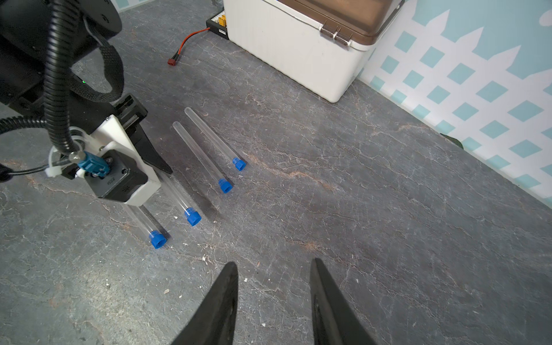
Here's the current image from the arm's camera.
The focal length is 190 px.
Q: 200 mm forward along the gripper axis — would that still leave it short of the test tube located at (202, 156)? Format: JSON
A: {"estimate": true}
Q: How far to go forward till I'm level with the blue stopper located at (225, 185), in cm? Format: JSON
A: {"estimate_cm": 19.9}
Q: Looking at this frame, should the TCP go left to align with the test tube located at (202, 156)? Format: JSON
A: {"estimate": true}
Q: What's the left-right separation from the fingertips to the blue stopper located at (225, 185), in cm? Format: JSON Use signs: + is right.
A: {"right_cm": -7.6}
